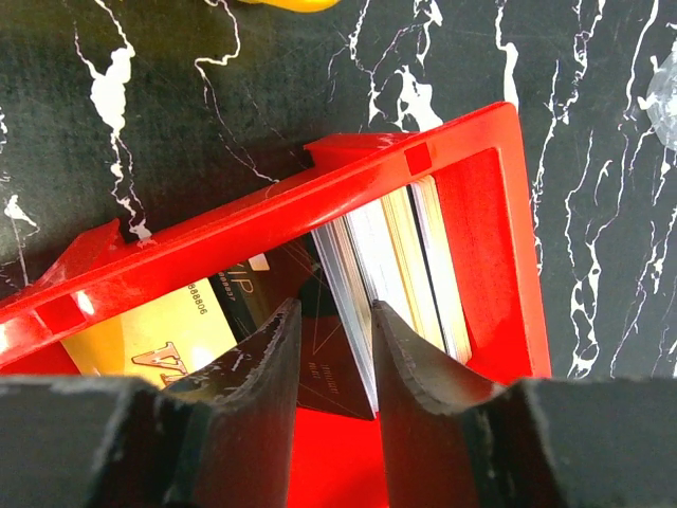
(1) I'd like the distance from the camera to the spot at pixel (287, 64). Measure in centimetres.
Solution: 16.3 centimetres
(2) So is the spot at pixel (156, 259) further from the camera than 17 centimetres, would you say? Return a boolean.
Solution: false
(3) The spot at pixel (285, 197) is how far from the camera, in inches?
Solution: 3.9 inches
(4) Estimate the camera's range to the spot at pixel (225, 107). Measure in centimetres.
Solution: 15.9 centimetres
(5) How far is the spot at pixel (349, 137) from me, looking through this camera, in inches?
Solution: 6.5 inches
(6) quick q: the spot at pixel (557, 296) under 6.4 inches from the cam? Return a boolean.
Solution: false
